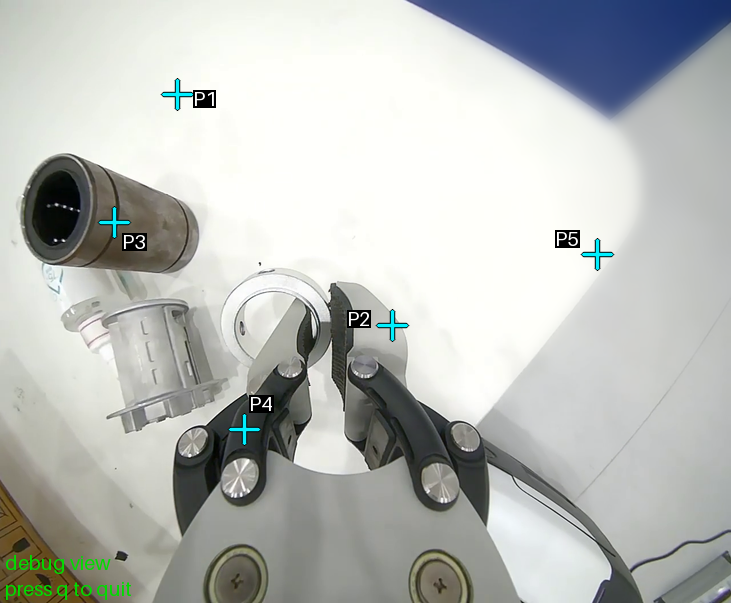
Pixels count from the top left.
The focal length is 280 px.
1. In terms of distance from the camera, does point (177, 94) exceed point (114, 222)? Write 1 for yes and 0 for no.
1
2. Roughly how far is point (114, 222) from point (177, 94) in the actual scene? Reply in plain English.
Roughly 120 mm.
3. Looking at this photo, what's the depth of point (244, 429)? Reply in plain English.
Maybe 70 mm.
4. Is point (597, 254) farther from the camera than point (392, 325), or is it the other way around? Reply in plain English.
Point (597, 254), it's more distant.
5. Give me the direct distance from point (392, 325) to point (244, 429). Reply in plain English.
Estimated: 57 mm.
